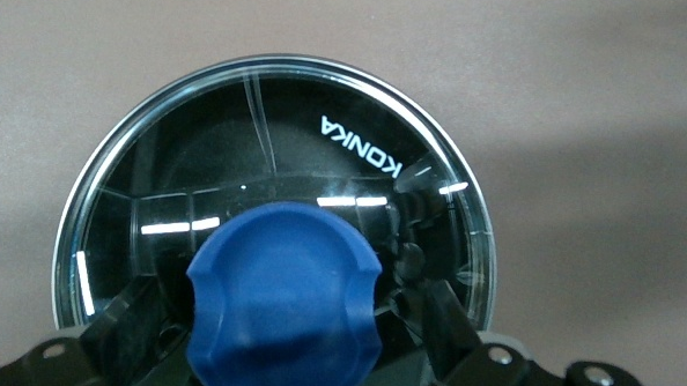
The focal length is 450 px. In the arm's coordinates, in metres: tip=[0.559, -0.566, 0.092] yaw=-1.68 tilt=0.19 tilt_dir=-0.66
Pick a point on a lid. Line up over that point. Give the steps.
Lid: pixel (243, 135)
Where the gripper would land: (292, 304)
Offset right in the picture ≈ -0.019 m
Offset up in the picture ≈ 0.064 m
Picture right, in the arm's axes = (cos(yaw), sin(yaw)) = (cos(-1.68), sin(-1.68)) = (-0.109, -0.994)
Picture up, in the arm's axes = (-sin(yaw), cos(yaw)) = (0.994, -0.109)
Move = offset right * picture right + offset up * picture up = -0.019 * (-0.109, -0.994) + 0.064 * (0.994, -0.109) = (0.066, 0.012) m
Goal = tip + move = (0.559, -0.566) + (0.066, 0.012) = (0.625, -0.554) m
Distance to move = sqrt(0.066^2 + 0.012^2) = 0.067 m
Lined up to begin with (within 0.02 m)? 0.067 >= 0.02, so no
